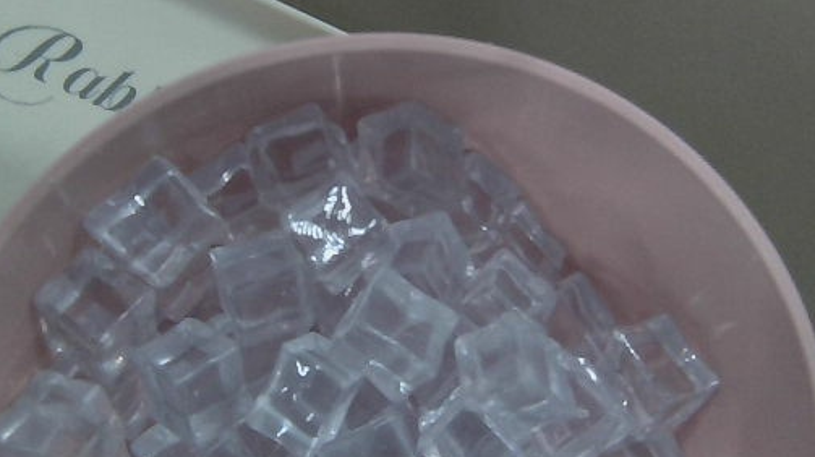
Query: Let me know the depth of the ice @ column 156, row 222. [cm] A rough figure will do. Leave out the unit.
Result: 18
Query: Across, is the ice @ column 156, row 222 bigger than 3.5 centimeters?
Result: no
